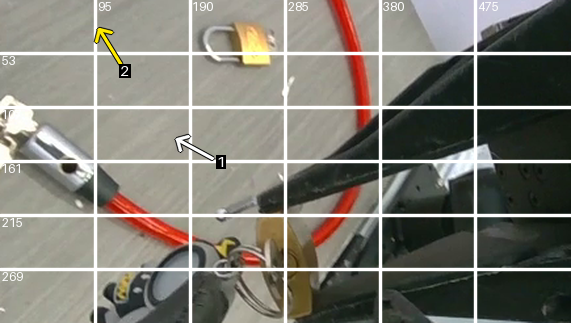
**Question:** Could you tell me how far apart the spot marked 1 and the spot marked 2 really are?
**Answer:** Looks like 0.095 m.

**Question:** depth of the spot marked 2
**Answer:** Around 0.419 m.

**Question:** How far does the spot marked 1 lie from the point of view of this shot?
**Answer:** About 0.444 m from the camera.

